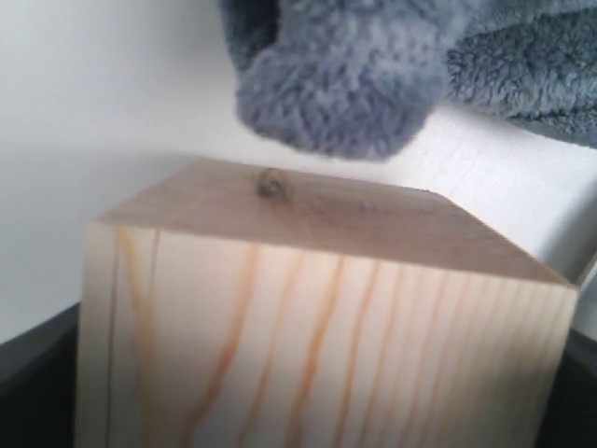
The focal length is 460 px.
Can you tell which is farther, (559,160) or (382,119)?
(559,160)

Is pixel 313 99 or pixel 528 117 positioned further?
pixel 528 117

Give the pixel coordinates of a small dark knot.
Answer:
(271, 183)

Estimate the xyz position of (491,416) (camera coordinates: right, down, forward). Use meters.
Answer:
(0.029, 0.031, 0.069)

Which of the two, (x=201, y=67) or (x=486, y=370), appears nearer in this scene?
(x=486, y=370)

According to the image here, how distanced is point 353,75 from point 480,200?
12.0 cm

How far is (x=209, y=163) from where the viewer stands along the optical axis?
0.484 ft

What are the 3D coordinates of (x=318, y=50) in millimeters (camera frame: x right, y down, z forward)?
(3, -23, 67)

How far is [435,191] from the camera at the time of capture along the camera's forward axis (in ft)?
0.553

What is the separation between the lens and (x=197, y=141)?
0.162 m

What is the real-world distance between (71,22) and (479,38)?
0.127 meters

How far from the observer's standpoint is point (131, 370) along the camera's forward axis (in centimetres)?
6.6

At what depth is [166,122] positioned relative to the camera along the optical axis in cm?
16.0

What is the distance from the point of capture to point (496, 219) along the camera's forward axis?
171mm

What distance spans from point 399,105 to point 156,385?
0.177ft

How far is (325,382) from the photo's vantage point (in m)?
0.065

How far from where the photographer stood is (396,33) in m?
0.065

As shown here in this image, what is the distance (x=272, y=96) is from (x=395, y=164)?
103mm
